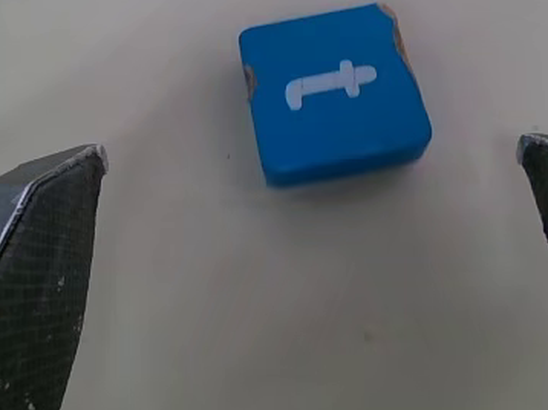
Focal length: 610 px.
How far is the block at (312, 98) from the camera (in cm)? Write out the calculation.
True span ≈ 2.9 cm
Opposite edges: (249, 110), (415, 79)
Span in the image = √((415 − 249)² + (110 − 79)²) = 169 px
Distance = focal length × true span ÷ span in the image = 610 × 2.9 ÷ 169 = 10.5 cm
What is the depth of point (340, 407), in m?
0.092
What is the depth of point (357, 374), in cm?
9.4
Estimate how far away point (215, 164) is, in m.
0.113
